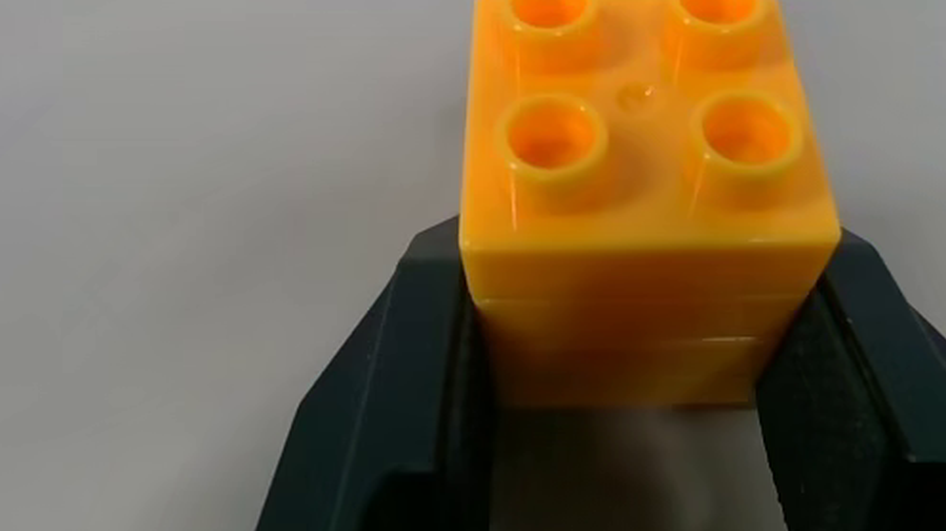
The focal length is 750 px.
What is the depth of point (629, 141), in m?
0.071
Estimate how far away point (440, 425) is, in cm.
5.8
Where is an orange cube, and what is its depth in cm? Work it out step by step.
Location: (650, 212)
Edges: (462, 188), (826, 184)
Span in pixels = √((826 − 462)² + (188 − 184)²) = 364 px
Physical span ≈ 3.3 cm
Depth = focal length × physical span ÷ span in pixels = 750 × 3.3 ÷ 364 = 6.8 cm
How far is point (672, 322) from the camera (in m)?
0.073
